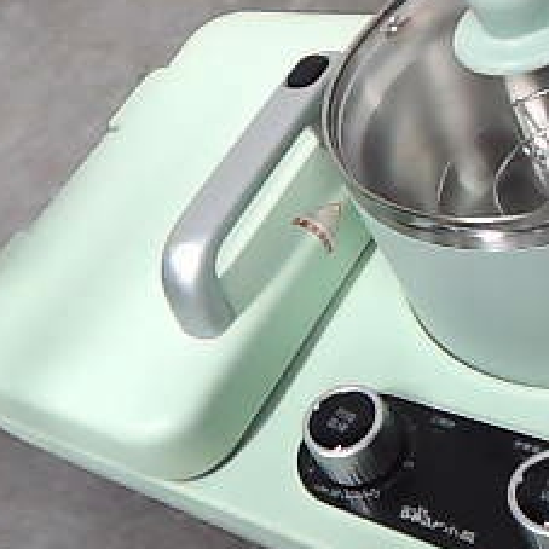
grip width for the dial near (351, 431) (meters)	0.033
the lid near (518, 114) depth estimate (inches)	15.6
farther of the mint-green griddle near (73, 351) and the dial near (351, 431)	mint-green griddle
